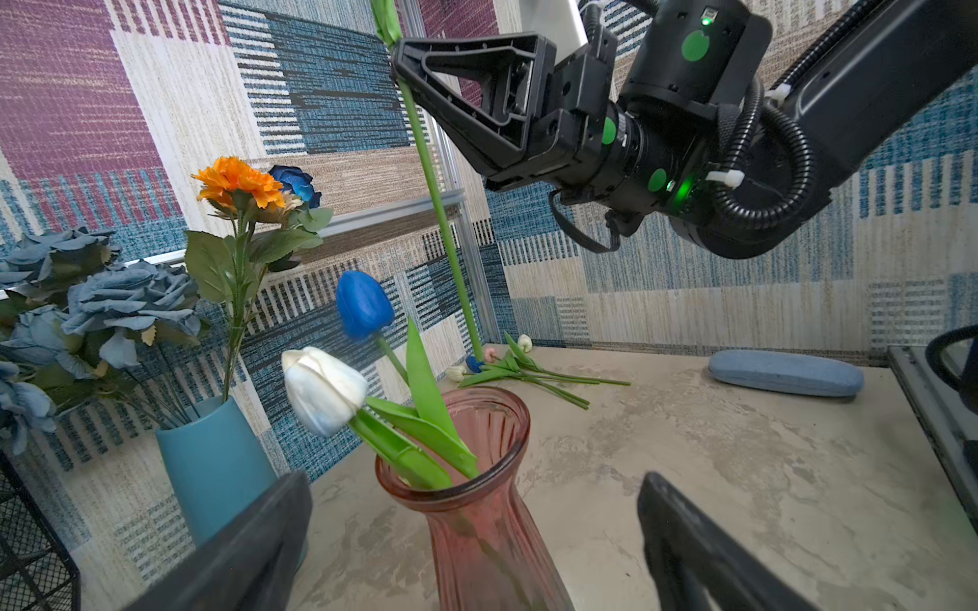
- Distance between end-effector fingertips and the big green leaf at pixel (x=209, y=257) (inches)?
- From the end effector fingertips to the big green leaf at pixel (x=209, y=257) it is 16.1 in.
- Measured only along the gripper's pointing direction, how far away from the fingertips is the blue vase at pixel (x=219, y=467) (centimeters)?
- The remaining forward travel before the fingers are even with the blue vase at pixel (x=219, y=467) is 19.1 cm.
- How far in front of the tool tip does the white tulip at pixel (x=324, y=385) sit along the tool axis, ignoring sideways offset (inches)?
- The gripper's remaining advance to be level with the white tulip at pixel (x=324, y=385) is 2.7 in.
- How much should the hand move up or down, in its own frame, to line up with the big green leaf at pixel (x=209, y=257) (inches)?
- For the arm to point straight at the big green leaf at pixel (x=209, y=257), its up/down shift in the end effector's frame is 1.8 in down.
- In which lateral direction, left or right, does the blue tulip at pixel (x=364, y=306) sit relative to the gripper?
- Horizontally, the blue tulip at pixel (x=364, y=306) is offset from the gripper to the left.
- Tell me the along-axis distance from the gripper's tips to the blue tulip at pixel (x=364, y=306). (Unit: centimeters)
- The approach-axis offset between the TCP and the blue tulip at pixel (x=364, y=306) is 12.9 cm.
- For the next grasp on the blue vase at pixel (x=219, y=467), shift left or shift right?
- The blue vase at pixel (x=219, y=467) lies to the gripper's left.
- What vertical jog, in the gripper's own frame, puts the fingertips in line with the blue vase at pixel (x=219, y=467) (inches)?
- In the tool frame, the vertical correction needed to align with the blue vase at pixel (x=219, y=467) is 9.0 in down.
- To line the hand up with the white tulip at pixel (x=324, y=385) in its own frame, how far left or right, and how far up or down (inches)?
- To line the gripper up with the white tulip at pixel (x=324, y=385) in its own frame, it should move 2.7 in left and 0.8 in down.
